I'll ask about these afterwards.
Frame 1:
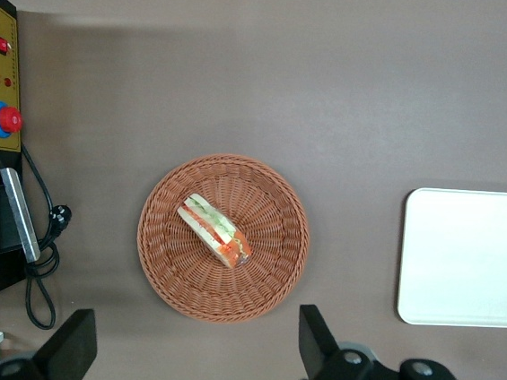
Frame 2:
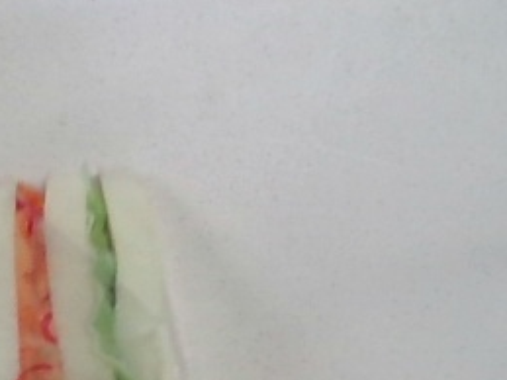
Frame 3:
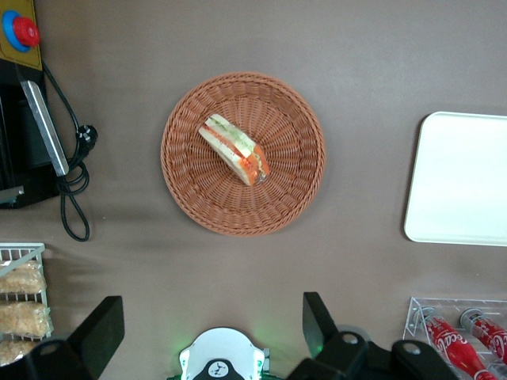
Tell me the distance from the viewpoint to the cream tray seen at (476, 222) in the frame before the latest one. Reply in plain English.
Somewhere near 24 cm.

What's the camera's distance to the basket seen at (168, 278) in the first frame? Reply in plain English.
I'd say 61 cm.

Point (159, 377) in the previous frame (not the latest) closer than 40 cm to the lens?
Yes

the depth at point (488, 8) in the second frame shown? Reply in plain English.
Depth: 25 cm.

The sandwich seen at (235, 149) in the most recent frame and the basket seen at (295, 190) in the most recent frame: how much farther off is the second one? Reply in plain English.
Around 10 cm deeper.

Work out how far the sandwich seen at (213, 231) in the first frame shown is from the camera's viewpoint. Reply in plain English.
53 cm, roughly.

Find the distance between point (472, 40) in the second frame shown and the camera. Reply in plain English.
That's 24 cm.

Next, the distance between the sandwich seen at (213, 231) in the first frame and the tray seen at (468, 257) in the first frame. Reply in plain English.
That's roughly 50 cm.

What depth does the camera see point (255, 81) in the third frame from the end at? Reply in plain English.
I'd say 64 cm.

